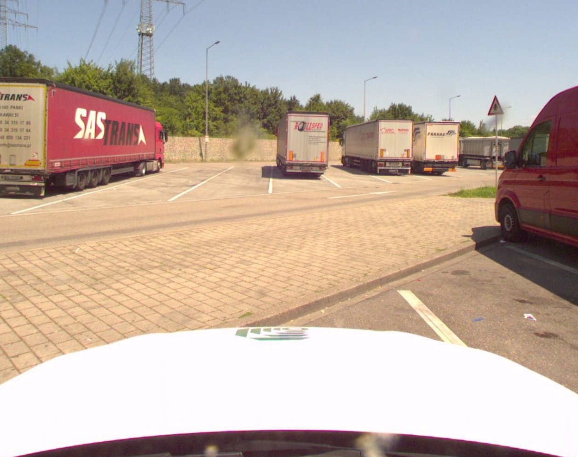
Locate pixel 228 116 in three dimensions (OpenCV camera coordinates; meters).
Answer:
(-7.63, -13.66, 53.86)

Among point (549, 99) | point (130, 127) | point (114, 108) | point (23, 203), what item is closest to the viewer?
point (549, 99)

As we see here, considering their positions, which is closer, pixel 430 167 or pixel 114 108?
pixel 114 108

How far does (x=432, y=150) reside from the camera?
32.9 m

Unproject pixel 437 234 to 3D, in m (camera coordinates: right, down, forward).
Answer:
(2.66, 0.08, 8.39)

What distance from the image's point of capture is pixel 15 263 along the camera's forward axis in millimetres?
5778

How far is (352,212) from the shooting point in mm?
10989

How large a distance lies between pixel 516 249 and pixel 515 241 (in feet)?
2.44

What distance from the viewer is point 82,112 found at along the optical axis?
1682 centimetres

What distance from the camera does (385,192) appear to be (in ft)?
61.8

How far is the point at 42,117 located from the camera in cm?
1406

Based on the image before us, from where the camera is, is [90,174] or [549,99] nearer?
[549,99]

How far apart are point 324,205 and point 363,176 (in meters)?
17.8

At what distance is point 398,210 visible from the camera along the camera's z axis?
11588 millimetres

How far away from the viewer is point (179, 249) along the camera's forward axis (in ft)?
22.1

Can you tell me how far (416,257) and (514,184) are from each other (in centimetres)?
291

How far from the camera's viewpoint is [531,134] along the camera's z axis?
7.48m

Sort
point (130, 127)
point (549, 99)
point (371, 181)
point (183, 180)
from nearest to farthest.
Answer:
point (549, 99), point (130, 127), point (183, 180), point (371, 181)

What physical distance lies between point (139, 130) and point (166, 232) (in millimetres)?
18223

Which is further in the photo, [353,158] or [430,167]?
[353,158]

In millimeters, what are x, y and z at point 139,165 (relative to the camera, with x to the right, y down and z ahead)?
(-8656, -3559, 25183)

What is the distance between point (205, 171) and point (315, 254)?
27.1 m

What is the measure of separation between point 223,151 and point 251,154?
439cm
